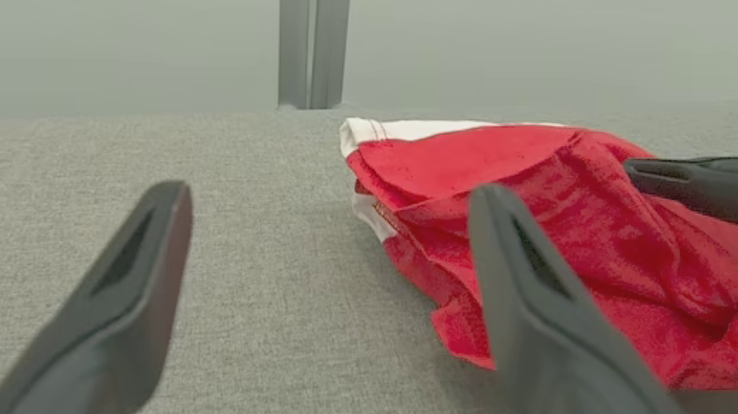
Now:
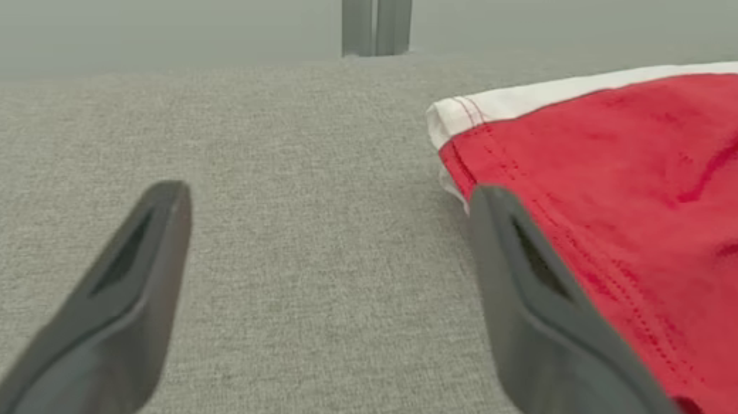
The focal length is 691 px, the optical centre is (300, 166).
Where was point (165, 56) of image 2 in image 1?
[109, 99]
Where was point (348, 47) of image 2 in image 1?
[283, 97]
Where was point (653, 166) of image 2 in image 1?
hidden
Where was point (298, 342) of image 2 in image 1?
[196, 364]
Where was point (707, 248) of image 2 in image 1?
hidden
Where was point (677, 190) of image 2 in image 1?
hidden
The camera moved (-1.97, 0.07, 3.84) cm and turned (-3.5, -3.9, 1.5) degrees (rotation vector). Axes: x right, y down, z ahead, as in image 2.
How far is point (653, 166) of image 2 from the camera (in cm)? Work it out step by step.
Match in image 1: hidden, so can't triangulate
Depth ≈ 25.3 cm
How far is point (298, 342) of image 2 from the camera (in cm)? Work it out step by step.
Match in image 1: (196, 364)
Lens distortion: small
With the camera's turn undone = (196, 364) rotated by (3.5, 3.9, -1.5) degrees = (249, 320)
Disparity in x = 249 - 298 = -49 px
Pixels from centre = 249 - 300 = -51 px
Depth = (focal length · move right - pixels from centre · move ahead) / disparity = (691 · (-1.97) - (-51) · 3.84) / (-49) = (-1361.27 - (-195.84)) / (-49) = -1165.43 / (-49) = 23.8 cm
